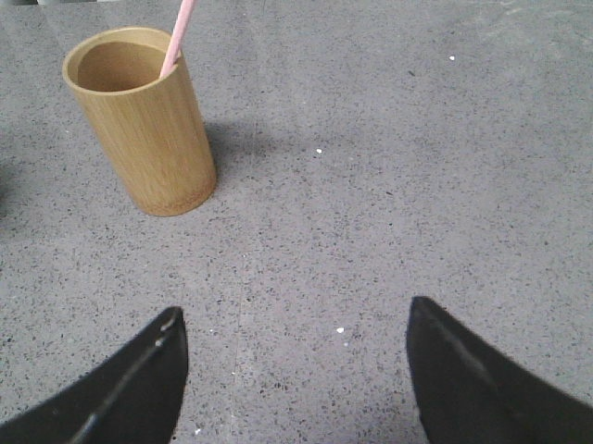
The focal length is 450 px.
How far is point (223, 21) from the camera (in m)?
0.585
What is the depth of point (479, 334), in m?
0.313
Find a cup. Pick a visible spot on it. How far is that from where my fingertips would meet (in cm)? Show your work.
Where the fingertips would meet: at (305, 336), depth ≈ 11.7 cm
Cup: at (145, 119), depth ≈ 30.3 cm
Forward = object depth − fingertip depth = 30.3 − 11.7 = 18.6 cm
Right of the fingertips ≈ -10.1 cm
Down from the fingertips ≈ -9.3 cm
Total distance = √(forward² + right² + down²) = √(18.6² + (-10.1)² + (-9.3)²) = 23.1 cm
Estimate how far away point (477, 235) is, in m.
0.364
